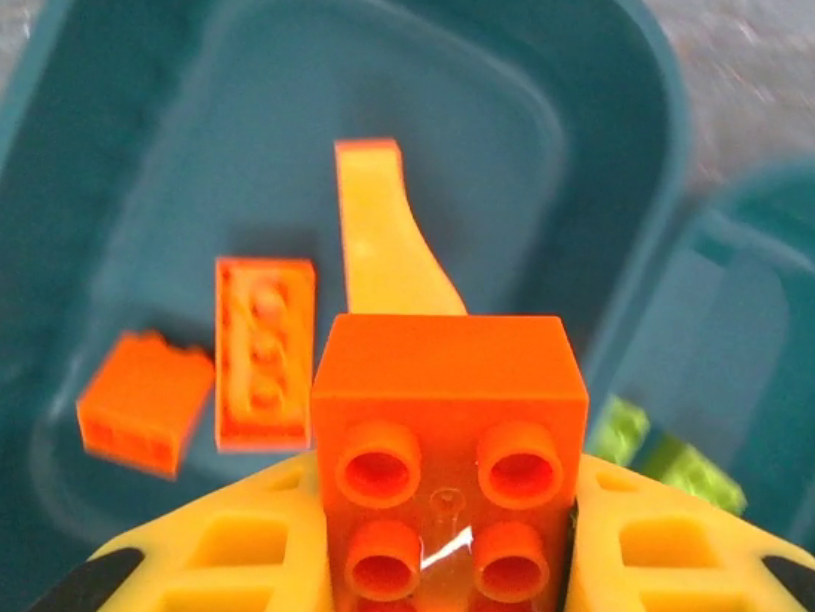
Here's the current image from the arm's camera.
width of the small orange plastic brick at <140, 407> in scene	0.034 m
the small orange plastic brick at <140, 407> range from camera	0.182 m
